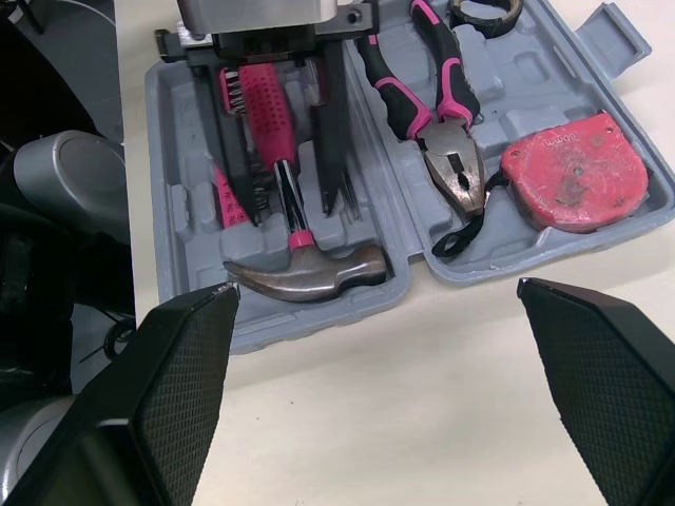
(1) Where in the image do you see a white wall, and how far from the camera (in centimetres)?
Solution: white wall not visible
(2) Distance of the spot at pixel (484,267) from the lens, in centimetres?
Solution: 18.7
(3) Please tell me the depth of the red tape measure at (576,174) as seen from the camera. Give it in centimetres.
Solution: 19.4
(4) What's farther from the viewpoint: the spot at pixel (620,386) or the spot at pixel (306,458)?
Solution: spot at pixel (306,458)
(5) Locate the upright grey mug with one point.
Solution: not in view
